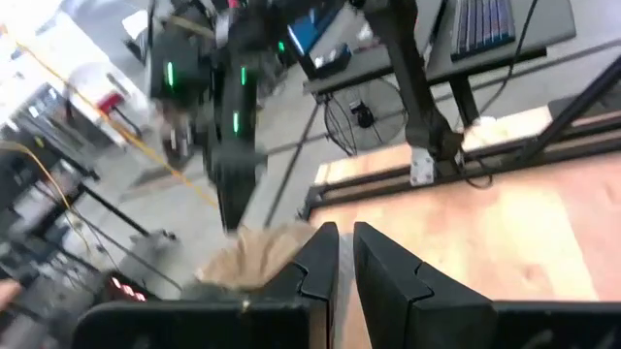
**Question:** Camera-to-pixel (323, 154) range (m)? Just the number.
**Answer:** 2.57

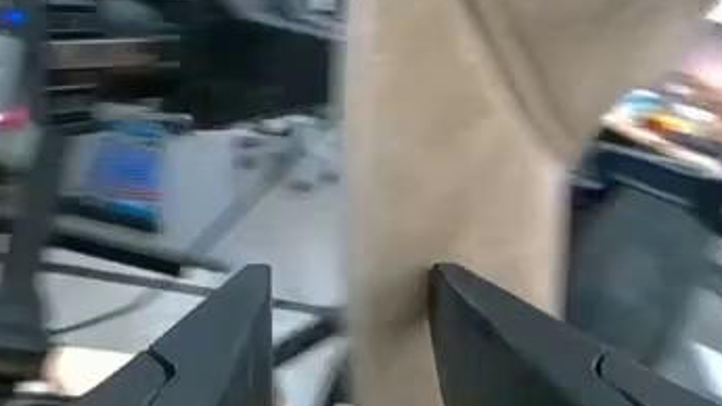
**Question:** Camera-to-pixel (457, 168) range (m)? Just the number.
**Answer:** 0.11

